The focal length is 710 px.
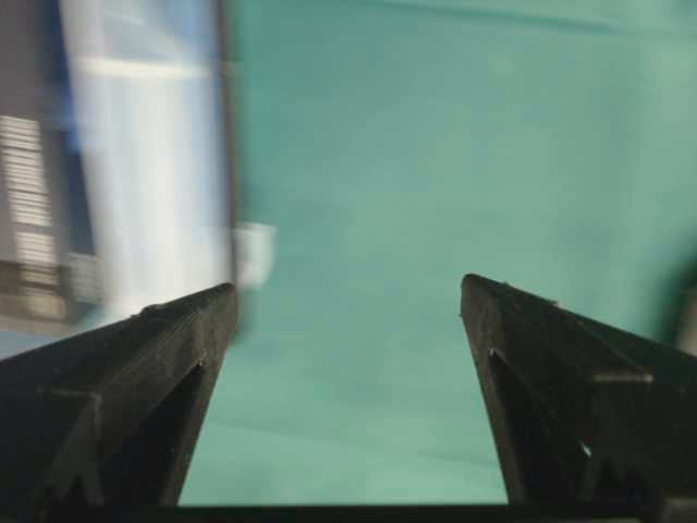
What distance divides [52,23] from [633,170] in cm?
25.6

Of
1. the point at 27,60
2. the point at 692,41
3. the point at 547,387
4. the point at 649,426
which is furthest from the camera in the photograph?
the point at 692,41

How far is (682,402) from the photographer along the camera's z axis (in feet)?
0.290

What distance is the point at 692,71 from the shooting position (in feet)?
1.032

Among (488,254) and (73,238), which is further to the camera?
(488,254)

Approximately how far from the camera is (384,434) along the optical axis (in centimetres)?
41.0

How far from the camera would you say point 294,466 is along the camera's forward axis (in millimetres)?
429

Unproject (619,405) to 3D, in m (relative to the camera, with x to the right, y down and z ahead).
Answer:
(0.034, 0.016, 0.088)

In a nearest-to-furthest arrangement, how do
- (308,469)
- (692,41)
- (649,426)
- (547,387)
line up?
(649,426), (547,387), (692,41), (308,469)

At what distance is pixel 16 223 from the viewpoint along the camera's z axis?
10.38 inches

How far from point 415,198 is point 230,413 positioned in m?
0.173

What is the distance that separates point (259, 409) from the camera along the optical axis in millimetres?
418

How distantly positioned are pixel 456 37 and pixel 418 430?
21.4cm

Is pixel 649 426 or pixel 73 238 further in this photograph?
pixel 73 238

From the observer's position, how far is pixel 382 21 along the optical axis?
12.92 inches

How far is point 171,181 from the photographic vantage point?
0.260 meters

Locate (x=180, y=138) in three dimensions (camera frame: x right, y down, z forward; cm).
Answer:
(-5.8, -4.8, 25.2)

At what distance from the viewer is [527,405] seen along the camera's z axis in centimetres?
13.0

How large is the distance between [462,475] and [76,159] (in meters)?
0.277

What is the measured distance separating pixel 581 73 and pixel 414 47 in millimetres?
77

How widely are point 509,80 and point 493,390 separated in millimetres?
227

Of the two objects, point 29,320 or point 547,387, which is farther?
point 29,320

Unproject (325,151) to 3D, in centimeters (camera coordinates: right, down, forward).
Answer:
(-1.0, -6.1, 35.5)
